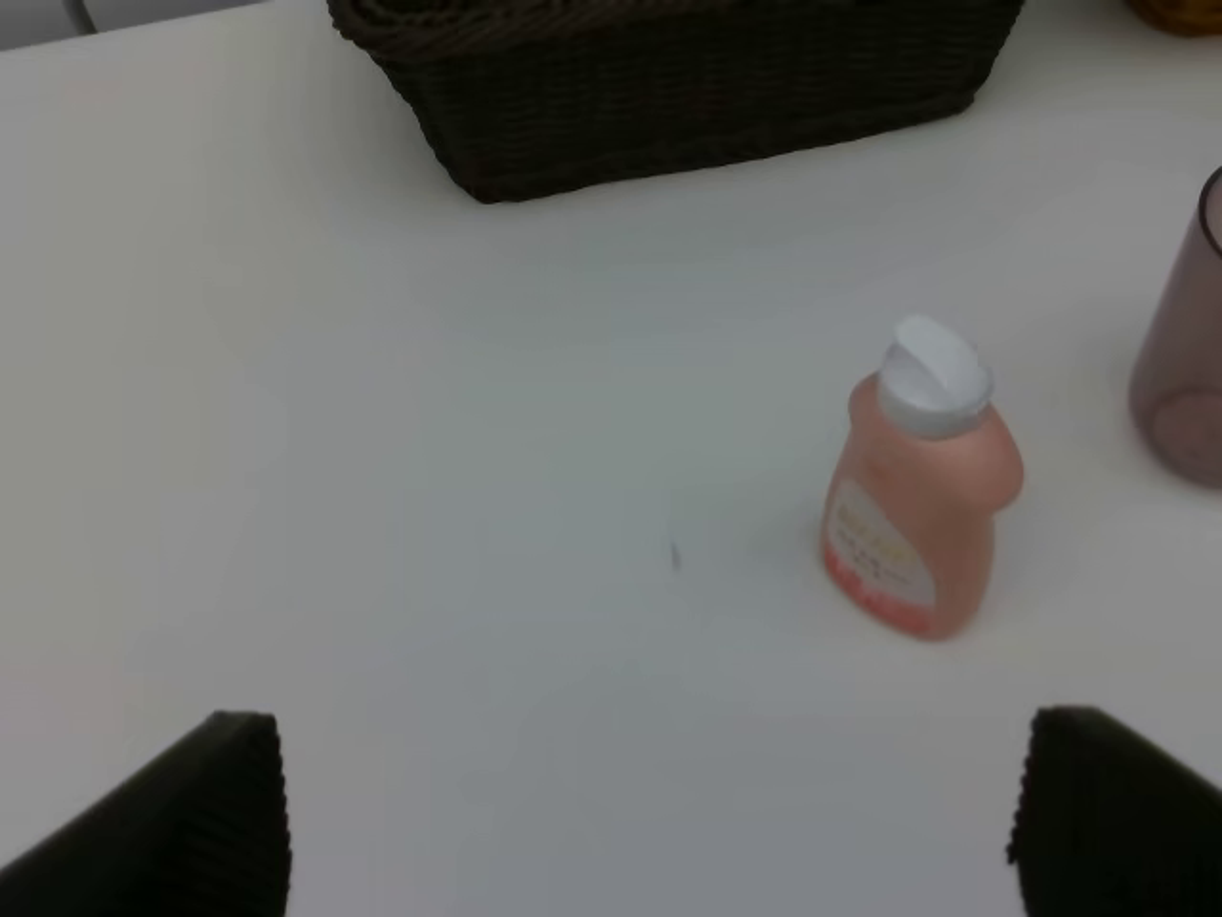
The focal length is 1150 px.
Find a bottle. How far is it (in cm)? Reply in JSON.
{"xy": [917, 507], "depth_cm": 31.9}
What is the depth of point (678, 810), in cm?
34.3
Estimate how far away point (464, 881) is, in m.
0.333
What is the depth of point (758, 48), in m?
0.450
